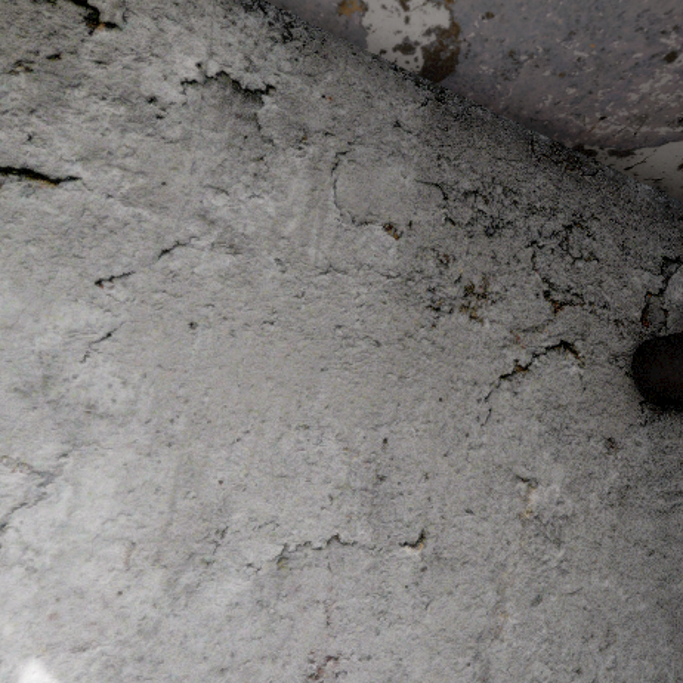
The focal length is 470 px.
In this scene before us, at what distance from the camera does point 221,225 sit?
3.09 meters

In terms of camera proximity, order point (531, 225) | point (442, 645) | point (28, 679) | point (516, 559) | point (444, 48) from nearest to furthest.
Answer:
point (28, 679) → point (442, 645) → point (516, 559) → point (444, 48) → point (531, 225)

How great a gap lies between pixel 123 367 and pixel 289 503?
1248 millimetres

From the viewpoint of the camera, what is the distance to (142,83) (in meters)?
3.14

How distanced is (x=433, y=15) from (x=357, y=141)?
0.92 meters

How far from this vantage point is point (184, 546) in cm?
259

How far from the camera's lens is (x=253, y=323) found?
301 cm

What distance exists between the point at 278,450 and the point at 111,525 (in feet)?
3.26

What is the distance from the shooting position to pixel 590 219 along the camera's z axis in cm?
415

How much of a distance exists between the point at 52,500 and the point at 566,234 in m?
4.13

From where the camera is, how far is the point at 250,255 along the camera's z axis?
3.11 metres

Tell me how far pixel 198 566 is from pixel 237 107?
9.50 ft

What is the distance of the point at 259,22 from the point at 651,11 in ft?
8.21

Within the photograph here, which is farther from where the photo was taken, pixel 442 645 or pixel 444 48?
pixel 444 48

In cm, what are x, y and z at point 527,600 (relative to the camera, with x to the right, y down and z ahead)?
(133, 187, 318)

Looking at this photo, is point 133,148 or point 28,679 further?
point 133,148

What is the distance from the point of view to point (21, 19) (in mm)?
2989

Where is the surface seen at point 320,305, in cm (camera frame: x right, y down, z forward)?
(-14, -22, 318)

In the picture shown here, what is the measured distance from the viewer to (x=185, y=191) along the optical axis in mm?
3067

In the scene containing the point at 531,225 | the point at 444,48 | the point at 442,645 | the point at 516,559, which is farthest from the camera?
the point at 531,225

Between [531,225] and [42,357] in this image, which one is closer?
[42,357]

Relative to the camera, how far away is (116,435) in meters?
2.62

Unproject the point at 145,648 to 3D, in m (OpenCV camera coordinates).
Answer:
(-1.06, 1.66, 2.42)
